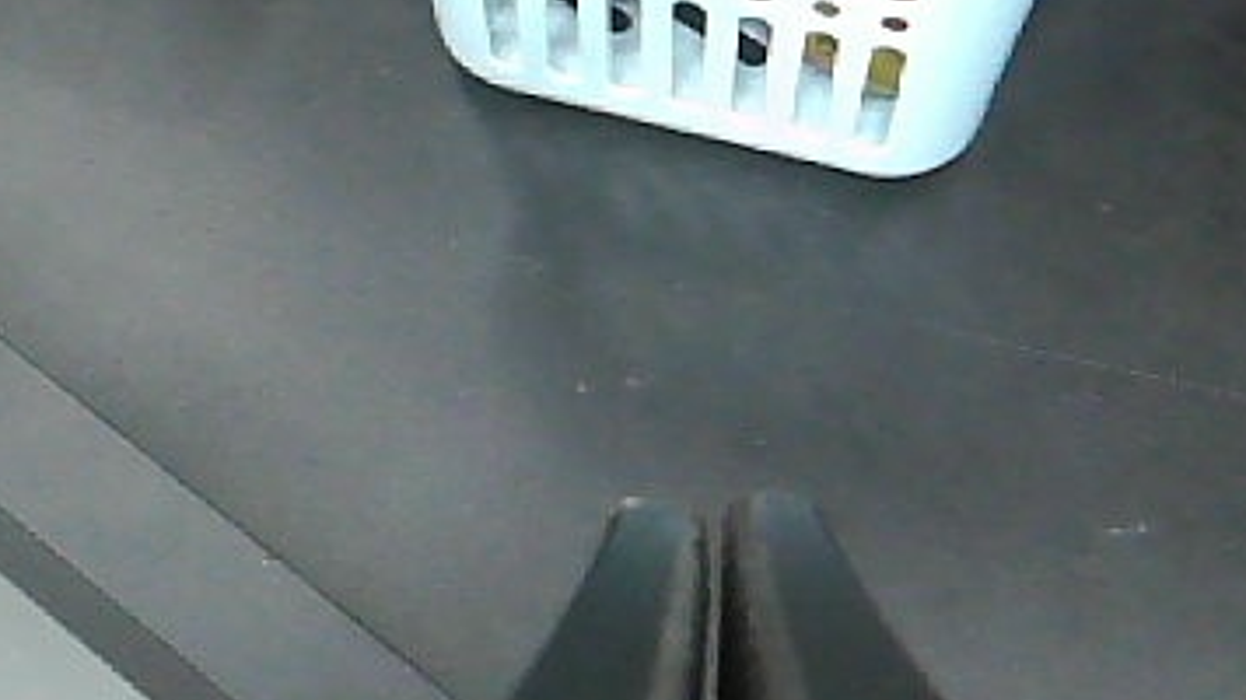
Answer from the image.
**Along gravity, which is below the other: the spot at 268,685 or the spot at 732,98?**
the spot at 732,98

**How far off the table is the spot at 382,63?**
0.0 cm

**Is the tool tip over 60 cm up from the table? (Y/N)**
N

